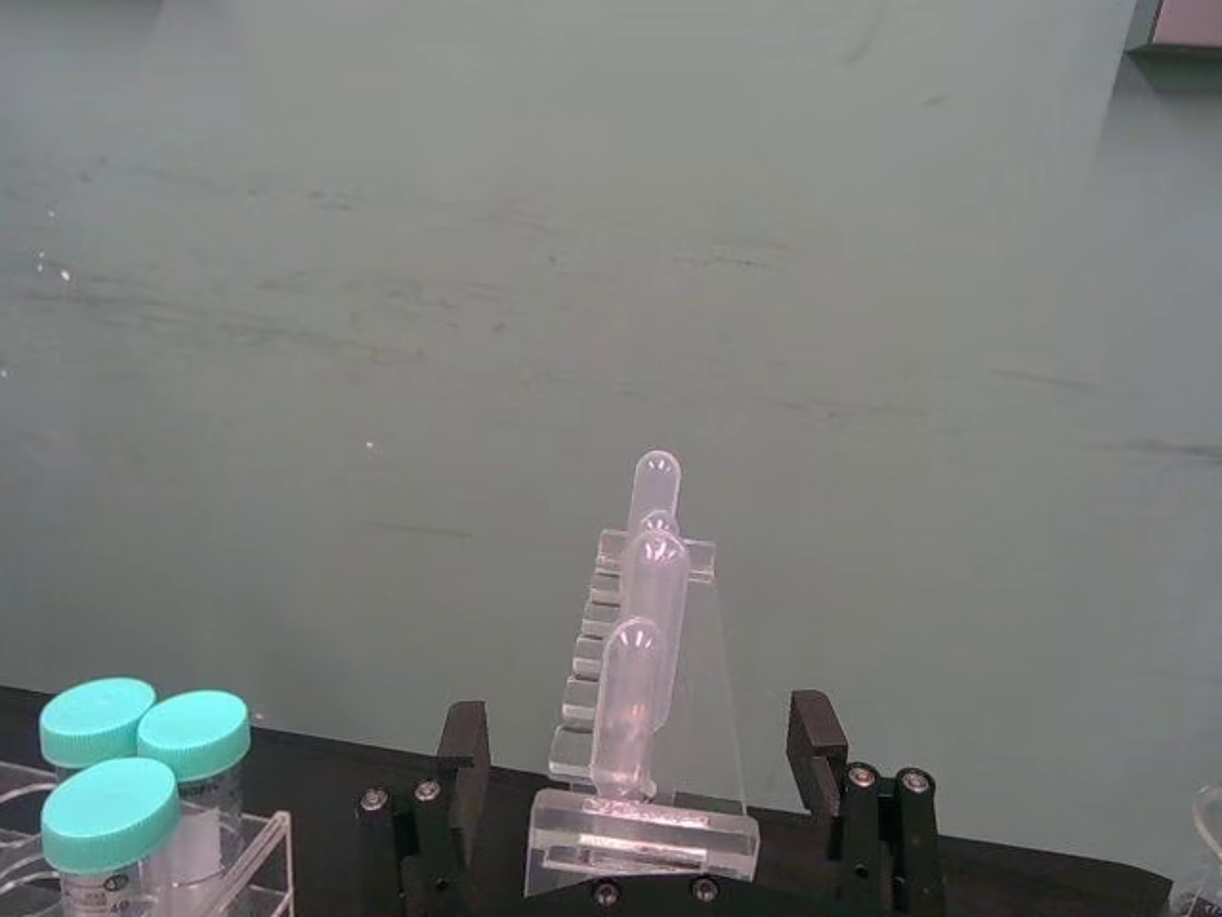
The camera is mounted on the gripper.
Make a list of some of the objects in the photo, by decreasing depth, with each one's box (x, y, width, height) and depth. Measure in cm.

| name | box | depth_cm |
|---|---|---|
| clear plastic container | [40, 678, 117, 103] | 24.9 |
| clear plastic container | [137, 692, 113, 219] | 24.9 |
| clear plastic container | [42, 758, 139, 159] | 21.2 |

